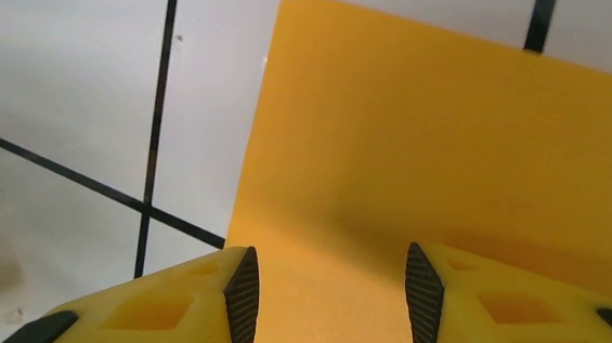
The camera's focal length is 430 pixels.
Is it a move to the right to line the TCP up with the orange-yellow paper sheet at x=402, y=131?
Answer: Yep.
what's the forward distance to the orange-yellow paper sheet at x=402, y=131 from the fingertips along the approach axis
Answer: About 2.0 centimeters.
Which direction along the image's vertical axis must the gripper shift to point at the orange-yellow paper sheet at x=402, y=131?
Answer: Up.
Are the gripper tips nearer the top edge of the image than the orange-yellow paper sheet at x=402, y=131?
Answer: Nope.
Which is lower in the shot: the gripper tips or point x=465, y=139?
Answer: The gripper tips.
